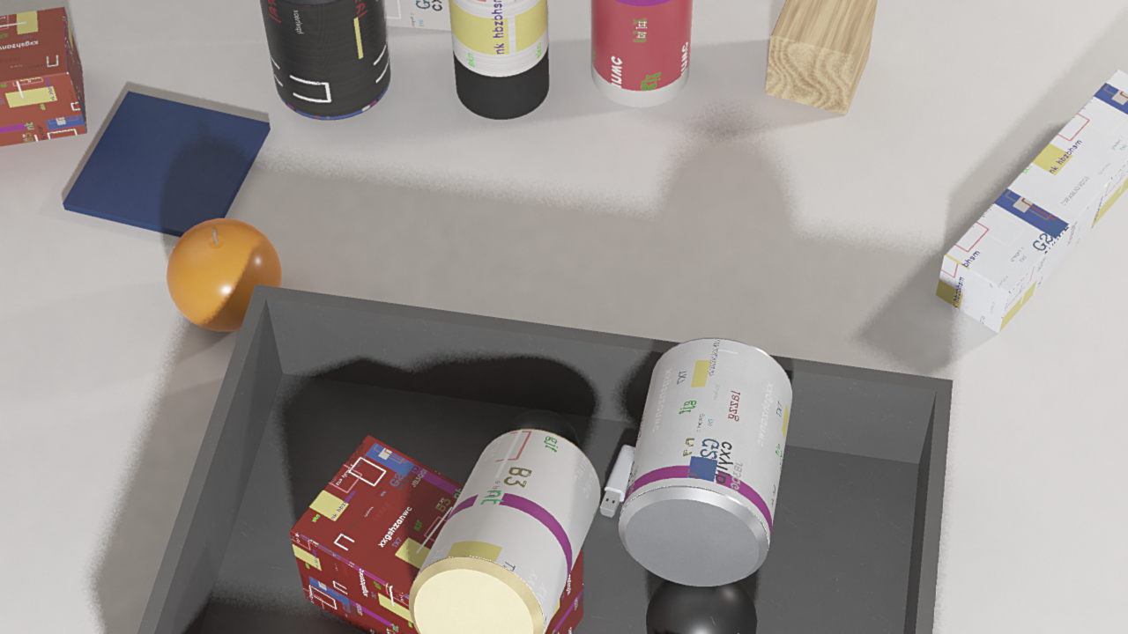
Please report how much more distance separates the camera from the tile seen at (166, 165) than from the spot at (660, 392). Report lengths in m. 0.228 meters
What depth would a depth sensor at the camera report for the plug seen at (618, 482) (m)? 1.103 meters
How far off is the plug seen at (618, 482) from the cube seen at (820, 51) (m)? 0.316 meters
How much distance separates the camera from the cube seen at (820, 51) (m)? 1.242 meters
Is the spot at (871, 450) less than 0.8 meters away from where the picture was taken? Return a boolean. false
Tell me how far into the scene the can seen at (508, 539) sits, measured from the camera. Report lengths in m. 0.949 meters
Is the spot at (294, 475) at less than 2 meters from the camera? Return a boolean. true
